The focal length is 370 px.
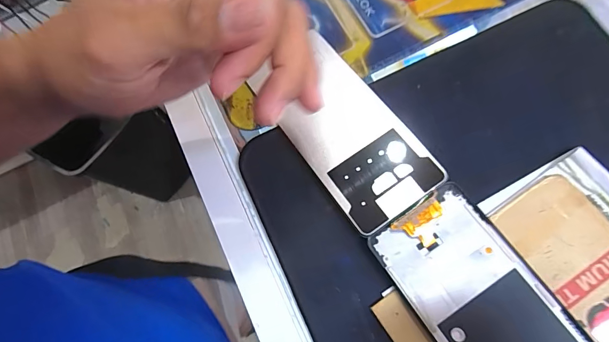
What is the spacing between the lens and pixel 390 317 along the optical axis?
237mm

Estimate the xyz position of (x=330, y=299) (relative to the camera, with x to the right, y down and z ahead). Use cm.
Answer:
(1.7, 8.6, 24.9)

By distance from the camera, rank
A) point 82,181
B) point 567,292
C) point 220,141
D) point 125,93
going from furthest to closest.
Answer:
point 82,181 > point 220,141 > point 567,292 > point 125,93

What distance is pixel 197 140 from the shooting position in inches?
11.48

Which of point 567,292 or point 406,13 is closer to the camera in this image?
point 567,292

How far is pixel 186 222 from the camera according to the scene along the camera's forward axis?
54.65 inches

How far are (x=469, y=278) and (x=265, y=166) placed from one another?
0.158 meters

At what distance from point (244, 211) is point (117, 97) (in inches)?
5.20

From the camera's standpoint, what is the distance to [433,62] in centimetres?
28.9

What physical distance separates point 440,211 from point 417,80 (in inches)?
4.11

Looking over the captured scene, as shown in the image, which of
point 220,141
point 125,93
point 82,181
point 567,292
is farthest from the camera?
point 82,181

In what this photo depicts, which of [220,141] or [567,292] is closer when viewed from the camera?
[567,292]

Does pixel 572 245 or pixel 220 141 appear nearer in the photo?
pixel 572 245

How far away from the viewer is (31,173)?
143.1 cm

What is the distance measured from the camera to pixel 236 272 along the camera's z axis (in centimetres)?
26.0

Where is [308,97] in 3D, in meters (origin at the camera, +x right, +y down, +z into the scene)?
(0.002, -0.035, 0.178)

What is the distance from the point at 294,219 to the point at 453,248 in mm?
109

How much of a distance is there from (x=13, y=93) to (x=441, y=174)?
10.05 inches

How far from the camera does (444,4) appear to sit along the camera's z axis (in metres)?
0.299

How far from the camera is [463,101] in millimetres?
280

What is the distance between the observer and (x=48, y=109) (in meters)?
0.213

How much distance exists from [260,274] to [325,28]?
0.202 metres

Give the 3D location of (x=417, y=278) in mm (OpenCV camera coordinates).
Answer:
(72, 68, 237)
